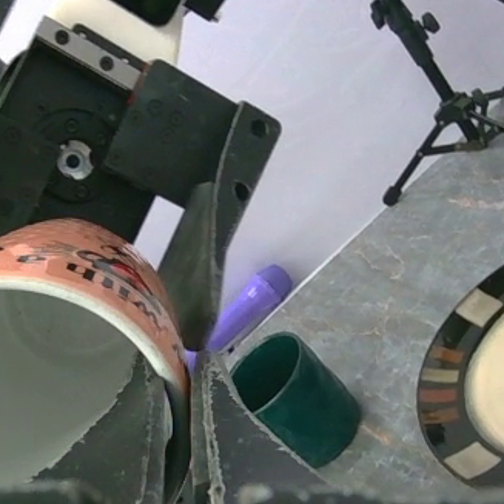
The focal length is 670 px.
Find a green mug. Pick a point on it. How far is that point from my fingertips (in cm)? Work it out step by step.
Where the fingertips would meet: pixel (182, 362), depth ~ 15.0 cm
Green mug: pixel (295, 393), depth ~ 51.9 cm
Forward = object depth - fingertip depth = 51.9 - 15.0 = 36.9 cm
Right of the fingertips ~ 8.4 cm
Down from the fingertips ~ 6.6 cm
Distance = sqrt(forward**2 + right**2 + down**2) = sqrt(36.9**2 + 8.4**2 + 6.6**2) = 38.4 cm
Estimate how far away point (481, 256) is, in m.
0.584
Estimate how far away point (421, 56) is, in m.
0.659
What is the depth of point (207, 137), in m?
0.278
